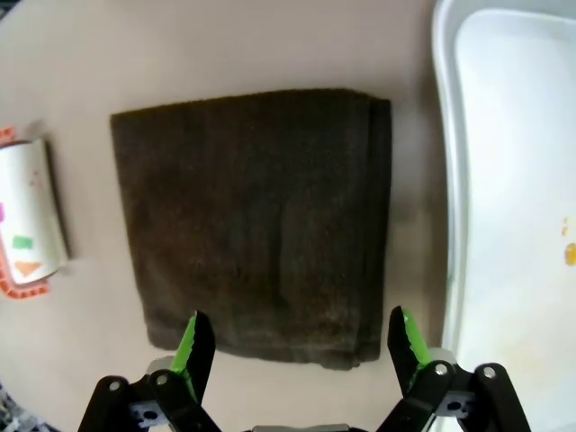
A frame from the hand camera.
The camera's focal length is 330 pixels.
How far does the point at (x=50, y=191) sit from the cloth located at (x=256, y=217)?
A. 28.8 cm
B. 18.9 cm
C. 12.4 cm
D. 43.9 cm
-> B. 18.9 cm
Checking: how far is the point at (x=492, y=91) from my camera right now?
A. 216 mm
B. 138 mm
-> B. 138 mm
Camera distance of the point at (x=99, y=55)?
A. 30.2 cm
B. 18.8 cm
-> B. 18.8 cm
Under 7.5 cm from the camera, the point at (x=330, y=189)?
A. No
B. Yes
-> A. No
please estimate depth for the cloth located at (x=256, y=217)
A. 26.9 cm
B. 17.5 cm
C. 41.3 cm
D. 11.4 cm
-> B. 17.5 cm
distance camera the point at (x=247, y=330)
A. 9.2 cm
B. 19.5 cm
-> B. 19.5 cm
